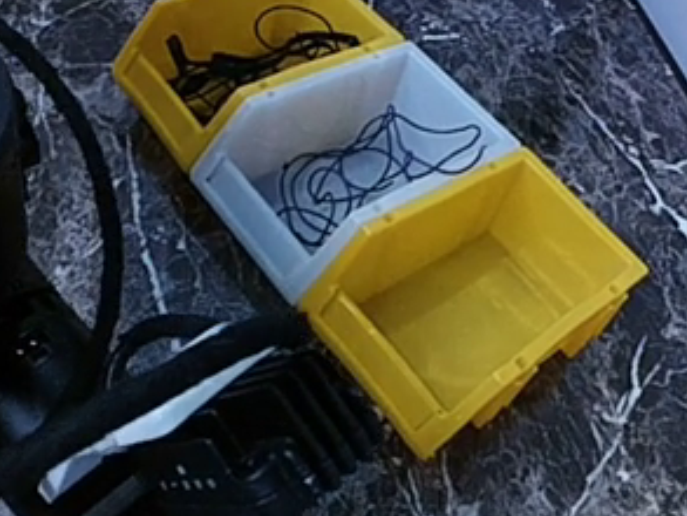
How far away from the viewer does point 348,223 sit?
459mm

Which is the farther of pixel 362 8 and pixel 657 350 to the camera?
pixel 362 8

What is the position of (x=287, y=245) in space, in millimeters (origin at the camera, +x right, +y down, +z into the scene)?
(-34, -8, 480)

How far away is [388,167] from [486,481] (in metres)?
0.24

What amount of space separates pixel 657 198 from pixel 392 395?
33.0 centimetres

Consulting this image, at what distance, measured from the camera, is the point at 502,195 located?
1.756 feet

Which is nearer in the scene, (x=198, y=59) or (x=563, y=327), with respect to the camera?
(x=563, y=327)

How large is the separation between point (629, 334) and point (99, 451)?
0.43 m

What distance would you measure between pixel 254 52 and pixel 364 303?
0.24 m

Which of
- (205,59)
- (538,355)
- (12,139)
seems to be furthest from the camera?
(205,59)

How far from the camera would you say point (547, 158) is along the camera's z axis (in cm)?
64.1

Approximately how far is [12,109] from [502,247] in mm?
430

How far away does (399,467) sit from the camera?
45.6 centimetres

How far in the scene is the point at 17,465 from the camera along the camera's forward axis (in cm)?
17.6

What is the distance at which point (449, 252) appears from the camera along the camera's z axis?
1.801 feet

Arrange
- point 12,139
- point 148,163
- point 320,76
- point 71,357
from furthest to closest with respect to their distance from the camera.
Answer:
point 148,163
point 320,76
point 71,357
point 12,139

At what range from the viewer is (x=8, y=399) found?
0.22m

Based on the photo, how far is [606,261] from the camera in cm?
48.9

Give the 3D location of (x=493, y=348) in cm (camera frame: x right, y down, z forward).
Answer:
(9.7, 5.9, 51.4)

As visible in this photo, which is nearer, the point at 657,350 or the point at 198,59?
the point at 657,350

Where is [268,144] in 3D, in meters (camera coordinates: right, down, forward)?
(-0.051, -0.076, 0.537)

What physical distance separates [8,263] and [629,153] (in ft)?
1.88

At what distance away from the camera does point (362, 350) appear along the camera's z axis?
1.486ft
